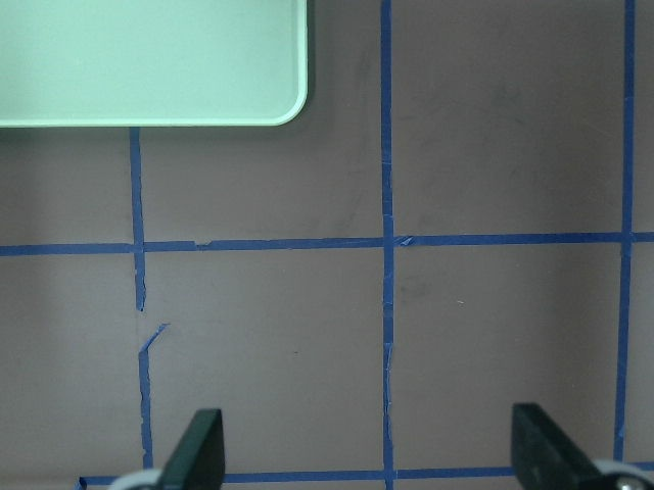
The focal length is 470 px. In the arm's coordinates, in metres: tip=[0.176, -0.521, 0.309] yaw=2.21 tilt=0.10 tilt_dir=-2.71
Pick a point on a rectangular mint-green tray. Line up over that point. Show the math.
Rectangular mint-green tray: at (85, 61)
Going straight down, the gripper lands at: (338, 303)
Offset right in the image: about -0.233 m
Offset up in the image: about 0.235 m
Image right, in the arm's axes = (cos(yaw), sin(yaw)) = (cos(2.21), sin(2.21)) = (-0.597, 0.803)
Image up, in the arm's axes = (-sin(yaw), cos(yaw)) = (-0.803, -0.597)
Move = offset right * image right + offset up * image up = -0.233 * (-0.597, 0.803) + 0.235 * (-0.803, -0.597) = (-0.050, -0.327) m
Target = tip + move = (0.176, -0.521) + (-0.050, -0.327) = (0.126, -0.848) m
Distance to move = sqrt((-0.050)^2 + (-0.327)^2) = 0.331 m
Lined up before moving (within 0.02 m)? 0.331 >= 0.02, so no
